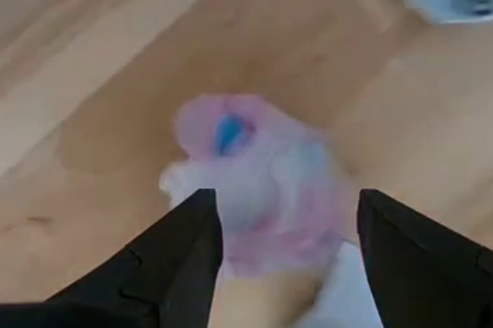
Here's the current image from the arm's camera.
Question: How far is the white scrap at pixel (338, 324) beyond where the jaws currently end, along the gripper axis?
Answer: 3.2 cm or so.

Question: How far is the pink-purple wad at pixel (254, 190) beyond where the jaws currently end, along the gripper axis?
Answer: 1.1 cm or so.

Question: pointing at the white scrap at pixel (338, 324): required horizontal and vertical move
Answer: Correction is 2.1 cm to the right and 6.4 cm down.

